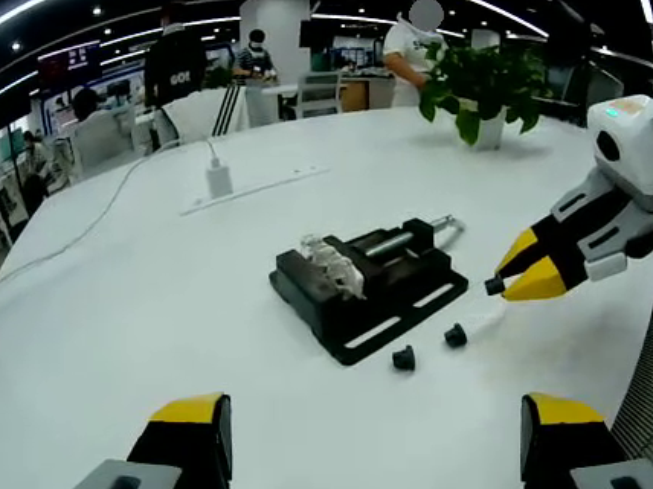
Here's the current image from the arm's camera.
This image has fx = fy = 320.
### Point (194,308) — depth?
Estimated at 297 millimeters.

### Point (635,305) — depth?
Estimated at 229 millimeters.

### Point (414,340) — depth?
Estimated at 244 millimeters.

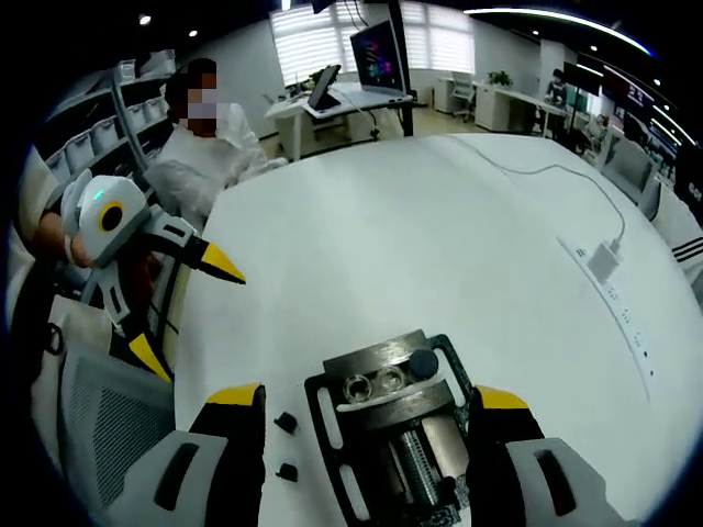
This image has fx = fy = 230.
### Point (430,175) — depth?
Estimated at 392 millimeters.

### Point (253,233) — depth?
Estimated at 348 millimeters.

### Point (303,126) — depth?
Estimated at 2315 millimeters.

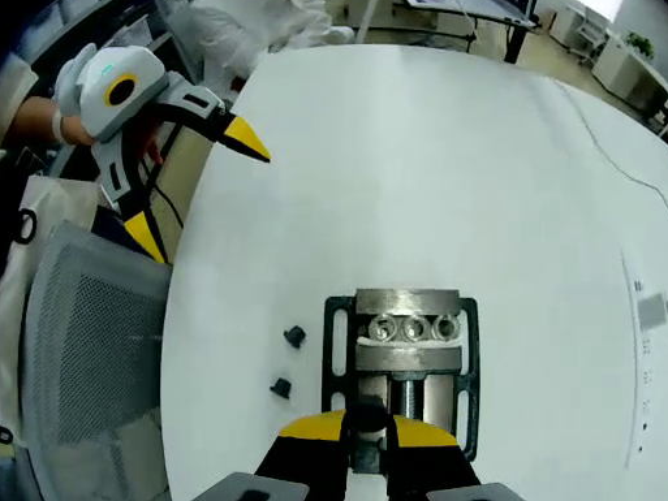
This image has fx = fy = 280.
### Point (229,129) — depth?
Estimated at 199 millimeters.

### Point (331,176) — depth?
Estimated at 301 millimeters.

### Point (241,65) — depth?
Estimated at 594 millimeters.

